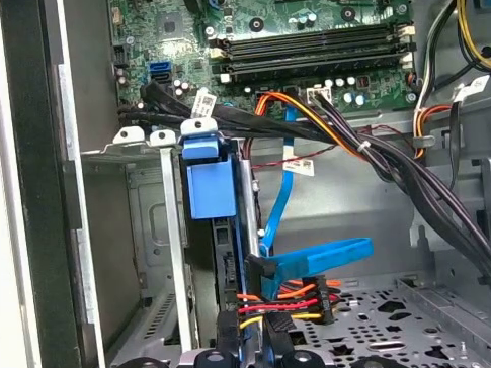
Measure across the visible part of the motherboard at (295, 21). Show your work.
Physical size ≈ 24.3 cm
Opposite edges: (111, 21), (411, 21)
Size in pixels = 411 - 111 = 300 px
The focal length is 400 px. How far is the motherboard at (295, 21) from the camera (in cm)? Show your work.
Distance from the camera = focal length × physical size / size in pixels = 400 × 24.3 / 300 = 32.4 cm
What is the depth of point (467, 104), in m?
0.250
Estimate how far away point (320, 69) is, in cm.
31.0
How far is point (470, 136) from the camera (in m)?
0.256
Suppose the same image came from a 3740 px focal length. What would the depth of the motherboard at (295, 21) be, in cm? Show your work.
Distance from the camera = focal length × physical size / size in pixels = 3740 × 24.3 / 300 = 302.9 cm
